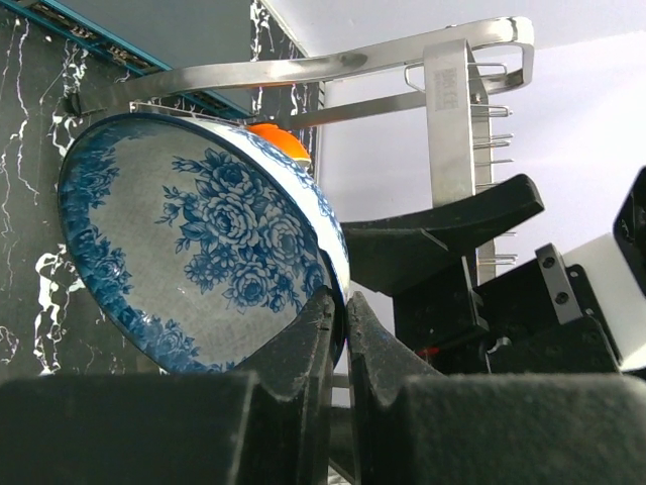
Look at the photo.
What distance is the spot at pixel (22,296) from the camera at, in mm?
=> 387mm
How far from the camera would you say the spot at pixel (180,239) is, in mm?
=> 177mm
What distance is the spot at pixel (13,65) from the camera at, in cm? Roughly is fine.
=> 39cm
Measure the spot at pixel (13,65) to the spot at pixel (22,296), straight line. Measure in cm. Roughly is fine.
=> 20cm
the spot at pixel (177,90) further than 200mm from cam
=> yes
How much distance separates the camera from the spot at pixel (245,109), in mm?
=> 634mm
